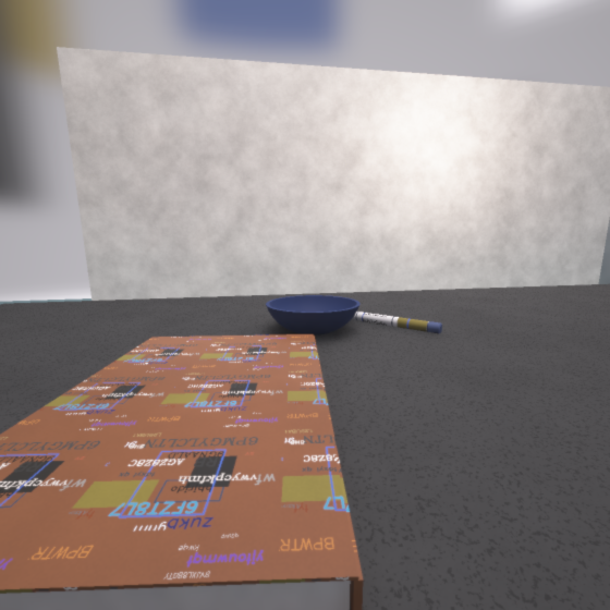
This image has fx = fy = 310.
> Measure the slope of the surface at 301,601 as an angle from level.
90°
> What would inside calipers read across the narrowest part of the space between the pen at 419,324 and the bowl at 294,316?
0.017 m
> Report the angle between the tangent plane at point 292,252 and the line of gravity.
0°
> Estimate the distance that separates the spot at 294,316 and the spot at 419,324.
0.124 m
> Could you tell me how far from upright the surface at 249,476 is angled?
90°
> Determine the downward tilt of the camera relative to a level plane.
11°
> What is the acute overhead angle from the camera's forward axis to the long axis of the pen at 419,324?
51°
